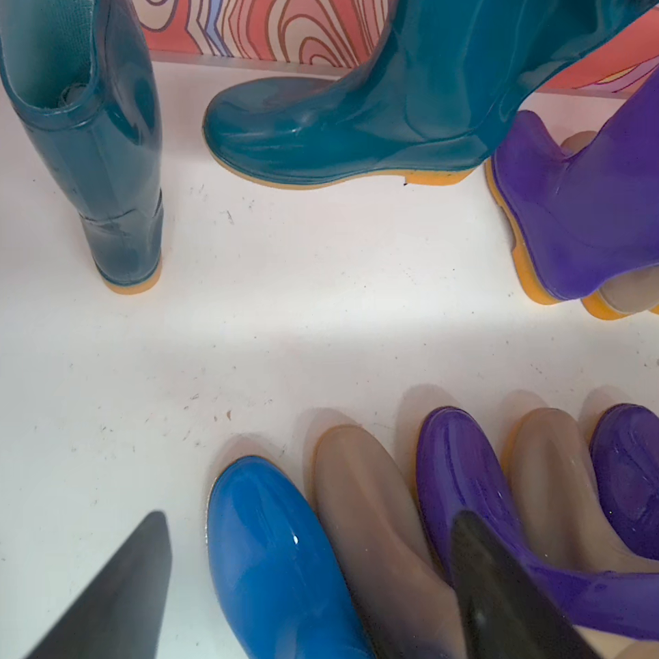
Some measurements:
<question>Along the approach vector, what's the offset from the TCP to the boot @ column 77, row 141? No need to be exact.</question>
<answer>16cm.</answer>
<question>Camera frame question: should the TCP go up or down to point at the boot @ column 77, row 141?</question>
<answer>Up.</answer>
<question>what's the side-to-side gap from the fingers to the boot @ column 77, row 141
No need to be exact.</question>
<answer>11cm left.</answer>
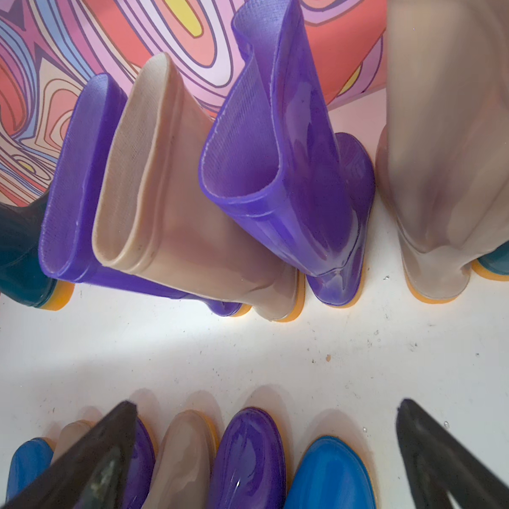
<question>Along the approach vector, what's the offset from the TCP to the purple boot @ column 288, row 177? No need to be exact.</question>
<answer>7cm.</answer>
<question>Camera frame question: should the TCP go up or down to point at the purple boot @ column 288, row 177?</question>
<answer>Up.</answer>
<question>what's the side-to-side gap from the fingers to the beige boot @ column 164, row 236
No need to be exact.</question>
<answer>6cm left.</answer>
